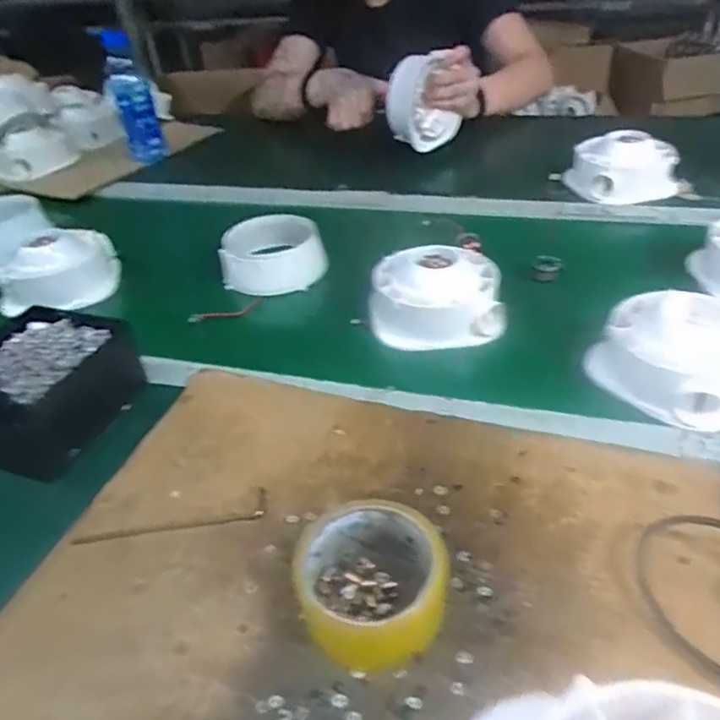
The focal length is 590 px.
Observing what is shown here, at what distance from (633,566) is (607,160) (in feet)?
2.079

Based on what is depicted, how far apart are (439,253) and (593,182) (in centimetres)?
34.2

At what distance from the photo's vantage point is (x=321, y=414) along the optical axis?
50.7 centimetres

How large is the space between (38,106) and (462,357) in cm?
104.8

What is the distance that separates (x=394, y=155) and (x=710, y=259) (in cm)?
66.9

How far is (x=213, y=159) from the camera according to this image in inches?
48.19

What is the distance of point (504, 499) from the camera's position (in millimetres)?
436

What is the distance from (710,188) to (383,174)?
84.2cm

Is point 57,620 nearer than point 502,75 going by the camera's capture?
Yes

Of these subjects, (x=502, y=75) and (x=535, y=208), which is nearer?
(x=535, y=208)

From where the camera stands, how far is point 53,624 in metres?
0.380

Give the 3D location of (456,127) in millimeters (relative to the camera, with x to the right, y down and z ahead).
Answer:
(165, -396, 1003)

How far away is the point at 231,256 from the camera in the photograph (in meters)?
0.710

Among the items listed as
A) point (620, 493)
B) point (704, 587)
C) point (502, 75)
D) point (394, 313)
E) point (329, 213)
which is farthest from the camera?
point (502, 75)

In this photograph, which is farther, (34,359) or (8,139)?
(8,139)

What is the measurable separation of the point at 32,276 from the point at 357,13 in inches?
35.21

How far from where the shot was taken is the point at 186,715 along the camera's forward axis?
336 millimetres

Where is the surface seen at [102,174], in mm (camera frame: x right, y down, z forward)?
(-530, -382, 1215)

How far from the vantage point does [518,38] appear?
46.85 inches

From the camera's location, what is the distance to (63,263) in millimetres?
736

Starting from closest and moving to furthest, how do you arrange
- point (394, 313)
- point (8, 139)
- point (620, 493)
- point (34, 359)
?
point (620, 493) → point (34, 359) → point (394, 313) → point (8, 139)

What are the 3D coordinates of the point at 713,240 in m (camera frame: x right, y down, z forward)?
(0.388, -0.131, 0.646)

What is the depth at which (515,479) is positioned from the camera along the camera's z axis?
1.463 feet
